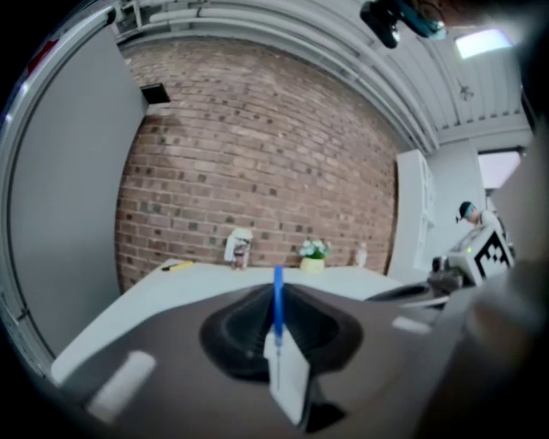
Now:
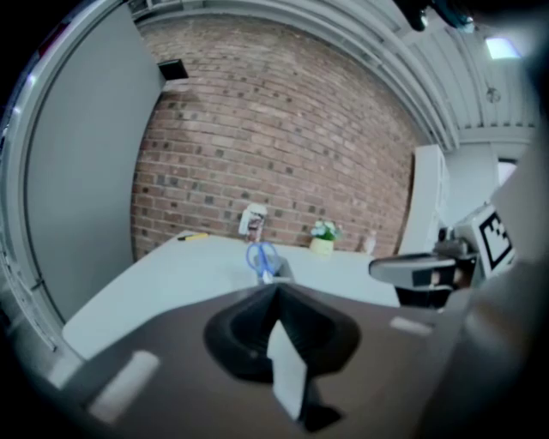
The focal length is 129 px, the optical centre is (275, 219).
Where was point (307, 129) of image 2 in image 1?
[289, 149]
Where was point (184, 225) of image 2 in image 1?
[168, 253]
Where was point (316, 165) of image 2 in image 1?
[300, 184]
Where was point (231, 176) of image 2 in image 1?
[214, 201]
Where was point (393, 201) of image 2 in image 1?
[380, 210]
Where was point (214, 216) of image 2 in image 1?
[198, 243]
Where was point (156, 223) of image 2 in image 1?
[141, 251]
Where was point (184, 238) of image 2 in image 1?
[168, 268]
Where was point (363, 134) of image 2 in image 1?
[344, 148]
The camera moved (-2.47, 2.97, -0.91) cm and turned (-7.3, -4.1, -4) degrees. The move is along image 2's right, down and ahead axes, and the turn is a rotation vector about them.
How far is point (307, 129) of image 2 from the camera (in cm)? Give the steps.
In image 1: (289, 149)
Lens distortion: too large to triangulate
Depth: about 62.3 cm
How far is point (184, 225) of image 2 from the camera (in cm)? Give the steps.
In image 1: (168, 253)
Lens distortion: too large to triangulate
Depth: about 56.7 cm
